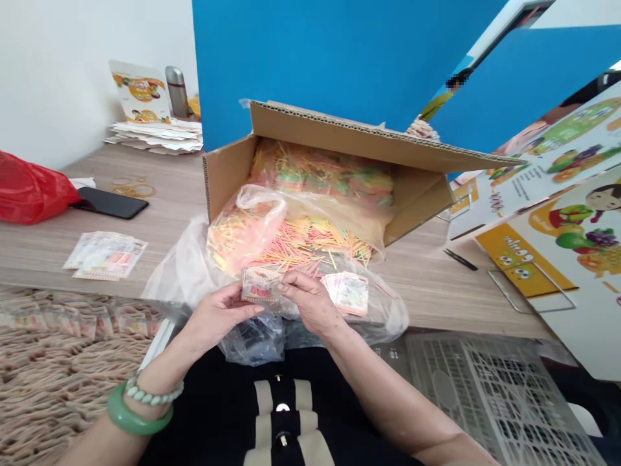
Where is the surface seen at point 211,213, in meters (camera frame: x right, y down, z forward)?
(-0.189, -0.049, 0.364)

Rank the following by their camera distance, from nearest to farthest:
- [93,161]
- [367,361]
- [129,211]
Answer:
[367,361], [129,211], [93,161]

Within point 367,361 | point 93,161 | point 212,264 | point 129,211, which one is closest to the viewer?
point 367,361

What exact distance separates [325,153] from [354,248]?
325 millimetres

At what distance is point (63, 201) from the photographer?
33.9cm

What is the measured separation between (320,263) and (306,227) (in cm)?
11.7

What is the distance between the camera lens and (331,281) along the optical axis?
453 mm

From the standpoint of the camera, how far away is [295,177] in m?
0.48

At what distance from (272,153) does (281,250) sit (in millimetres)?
292

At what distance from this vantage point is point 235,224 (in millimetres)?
417

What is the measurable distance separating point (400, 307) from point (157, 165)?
82.0 cm

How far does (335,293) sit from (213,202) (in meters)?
0.34

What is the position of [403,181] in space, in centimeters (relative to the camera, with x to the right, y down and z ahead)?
(24.0, -17.9, 56.6)

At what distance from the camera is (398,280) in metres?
0.54

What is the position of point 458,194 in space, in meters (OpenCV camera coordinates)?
(0.621, -0.217, 0.951)

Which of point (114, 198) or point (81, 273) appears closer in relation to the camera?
point (81, 273)

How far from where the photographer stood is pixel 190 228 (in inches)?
14.78

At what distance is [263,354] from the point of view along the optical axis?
0.36 m

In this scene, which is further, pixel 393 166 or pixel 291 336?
pixel 393 166

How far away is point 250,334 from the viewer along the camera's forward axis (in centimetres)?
36.3

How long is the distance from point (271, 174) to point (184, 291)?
0.36 metres

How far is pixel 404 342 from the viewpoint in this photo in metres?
1.13

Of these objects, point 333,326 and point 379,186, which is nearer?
point 333,326
